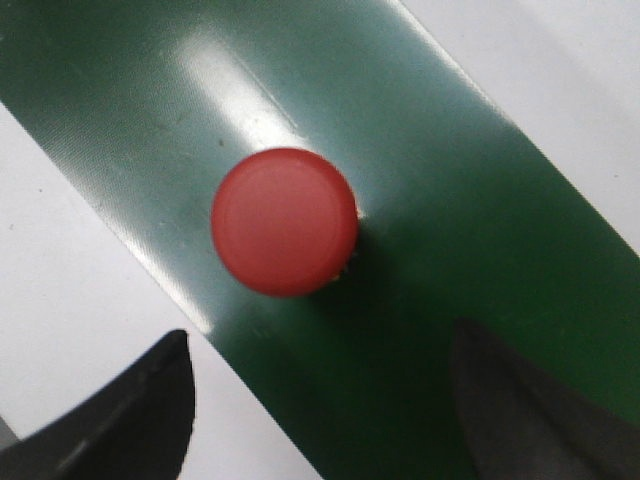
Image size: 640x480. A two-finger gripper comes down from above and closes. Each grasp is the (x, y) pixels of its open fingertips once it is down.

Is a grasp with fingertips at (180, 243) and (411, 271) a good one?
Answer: Yes

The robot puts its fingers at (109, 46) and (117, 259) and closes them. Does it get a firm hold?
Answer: No

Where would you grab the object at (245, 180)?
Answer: [[272, 324], [323, 128]]

